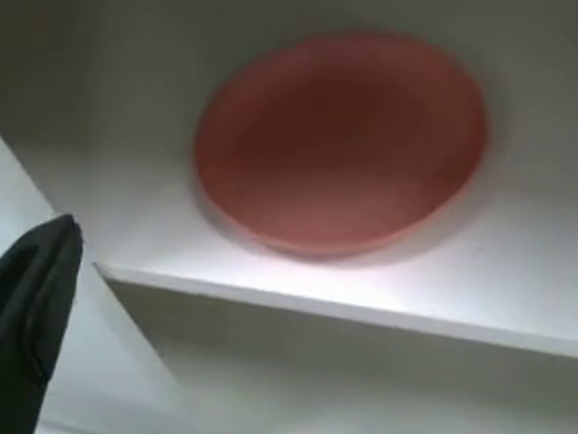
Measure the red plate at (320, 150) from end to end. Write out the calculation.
Physical span ≈ 15.5 cm
Edge pixels: (202, 190), (482, 96)
Apparent span = √((482 − 202)² + (190 − 96)²) = 295 px
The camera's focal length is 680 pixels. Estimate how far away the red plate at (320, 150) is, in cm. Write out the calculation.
Distance = focal length × physical span / apparent span = 680 × 15.5 / 295 = 35.7 cm
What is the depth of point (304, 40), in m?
0.432
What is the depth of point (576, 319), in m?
0.304
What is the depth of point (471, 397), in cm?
56.6
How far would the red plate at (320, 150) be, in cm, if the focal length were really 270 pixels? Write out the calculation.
Distance = focal length × physical span / apparent span = 270 × 15.5 / 295 = 14.2 cm
